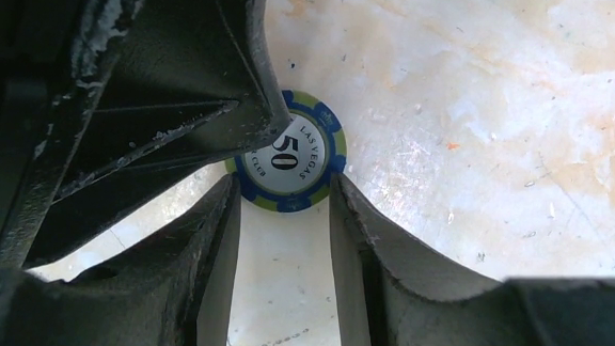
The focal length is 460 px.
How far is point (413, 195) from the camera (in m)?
0.154
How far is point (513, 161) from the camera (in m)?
0.154
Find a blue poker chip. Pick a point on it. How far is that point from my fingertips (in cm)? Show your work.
Where the fingertips would meet: at (284, 181), depth ≈ 14.9 cm
Blue poker chip: at (282, 172), depth ≈ 15.0 cm
Forward = object depth − fingertip depth = 15.0 − 14.9 = 0.1 cm
Right of the fingertips ≈ -0.1 cm
Down from the fingertips ≈ -0.3 cm
Total distance = √(forward² + right² + down²) = √(0.1² + (-0.1)² + (-0.3)²) = 0.3 cm
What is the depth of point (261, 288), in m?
0.155
